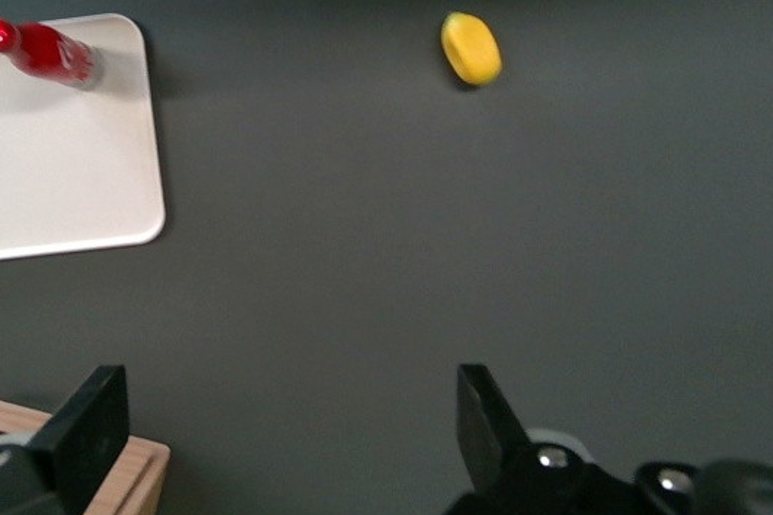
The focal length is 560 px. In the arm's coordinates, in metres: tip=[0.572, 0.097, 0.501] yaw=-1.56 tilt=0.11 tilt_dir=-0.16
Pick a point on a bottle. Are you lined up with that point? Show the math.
Bottle: pixel (34, 47)
Spot straight below the gripper: (307, 220)
Error right in the image ≈ -0.232 m
Error up in the image ≈ 0.171 m
Image right, in the arm's axes = (cos(yaw), sin(yaw)) = (cos(-1.56), sin(-1.56)) = (0.011, -1.000)
Image up, in the arm's axes = (-sin(yaw), cos(yaw)) = (1.000, 0.011)
Move = error right × image right + error up × image up = -0.232 × (0.011, -1.000) + 0.171 × (1.000, 0.011) = (0.168, 0.234) m
New position = tip + move = (0.572, 0.097) + (0.168, 0.234) = (0.740, 0.331) m
Length of the move = √(0.168² + 0.234²) = 0.288 m
Lined up (within 0.02 m)? 0.288 ≥ 0.02, so no
